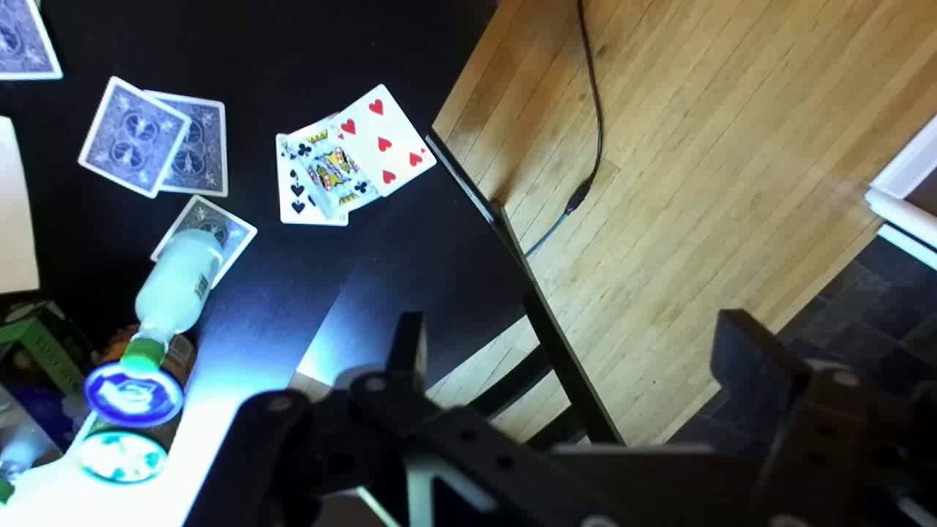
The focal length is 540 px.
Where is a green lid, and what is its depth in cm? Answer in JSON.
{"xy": [144, 353], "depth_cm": 39.1}
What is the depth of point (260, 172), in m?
0.50
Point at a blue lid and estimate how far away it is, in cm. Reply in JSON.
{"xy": [137, 401], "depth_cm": 53.3}
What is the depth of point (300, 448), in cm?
10.2
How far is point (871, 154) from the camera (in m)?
1.60
